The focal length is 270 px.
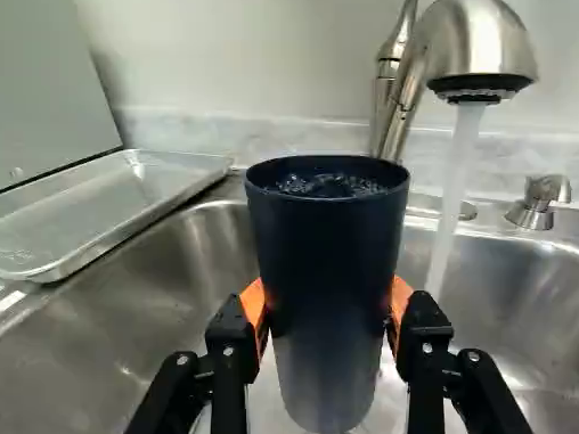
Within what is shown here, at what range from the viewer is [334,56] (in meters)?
0.418

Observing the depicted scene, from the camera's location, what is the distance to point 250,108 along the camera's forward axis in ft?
1.656

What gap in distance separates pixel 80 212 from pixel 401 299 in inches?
17.20

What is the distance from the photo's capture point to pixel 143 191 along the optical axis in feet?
1.492

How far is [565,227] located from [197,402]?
0.435 m

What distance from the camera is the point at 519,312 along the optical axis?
311 millimetres

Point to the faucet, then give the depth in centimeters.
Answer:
[480,44], 11.8 centimeters

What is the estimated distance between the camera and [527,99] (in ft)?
1.143

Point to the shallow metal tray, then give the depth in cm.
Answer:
(88, 209), 41.5 cm

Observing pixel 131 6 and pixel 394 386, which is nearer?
pixel 394 386

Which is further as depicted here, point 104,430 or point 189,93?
point 189,93

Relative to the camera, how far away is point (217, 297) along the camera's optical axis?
45.1 centimetres

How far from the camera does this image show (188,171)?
51.8cm

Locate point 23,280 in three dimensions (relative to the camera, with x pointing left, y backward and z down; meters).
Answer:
(0.244, -0.276, 0.060)

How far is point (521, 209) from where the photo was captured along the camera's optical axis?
31.7 centimetres

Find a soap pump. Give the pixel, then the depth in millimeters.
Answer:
(537, 203), 296 millimeters

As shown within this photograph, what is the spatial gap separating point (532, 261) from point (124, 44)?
72.3cm

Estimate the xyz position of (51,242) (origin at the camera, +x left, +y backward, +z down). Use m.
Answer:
(0.263, -0.335, 0.029)

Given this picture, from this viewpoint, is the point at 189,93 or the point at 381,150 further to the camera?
the point at 189,93

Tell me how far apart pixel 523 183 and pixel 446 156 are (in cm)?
12.1

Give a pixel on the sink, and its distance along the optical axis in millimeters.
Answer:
(565, 326), 273 millimeters

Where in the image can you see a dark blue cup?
(326, 258)
